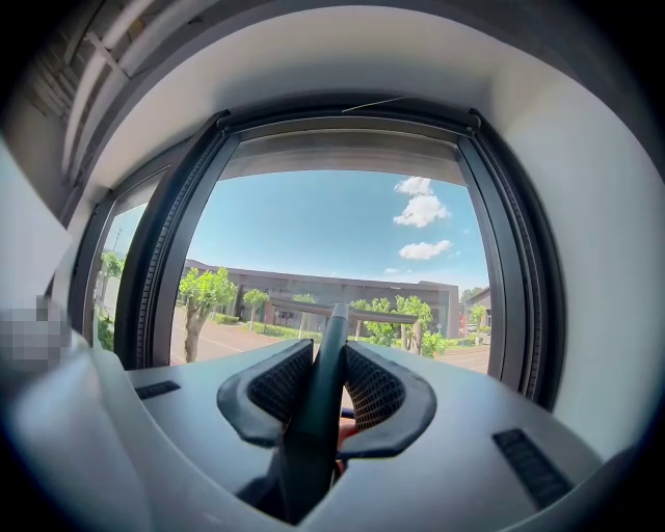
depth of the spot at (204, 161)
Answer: In camera coordinates, the spot at (204, 161) has a depth of 344 mm.
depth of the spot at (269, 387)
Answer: In camera coordinates, the spot at (269, 387) has a depth of 58 mm.
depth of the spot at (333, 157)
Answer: In camera coordinates, the spot at (333, 157) has a depth of 398 mm.
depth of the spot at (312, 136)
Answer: In camera coordinates, the spot at (312, 136) has a depth of 405 mm.
